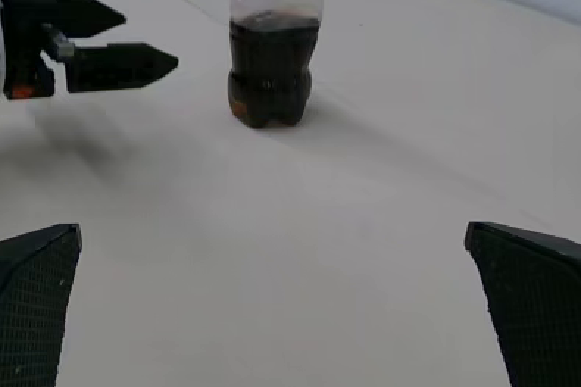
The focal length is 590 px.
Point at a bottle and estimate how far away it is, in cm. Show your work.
Pixel: (277, 8)
Edges: (230, 1), (322, 3)
Size in pixels = sqrt((322 - 230)^2 + (3 - 1)^2) = 92 px
Real size ≈ 6.1 cm
Depth = focal length * real size / size in pixels = 590 * 6.1 / 92 = 39.1 cm
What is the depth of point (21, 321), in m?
0.075
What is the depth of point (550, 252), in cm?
7.9
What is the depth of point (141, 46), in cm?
35.6
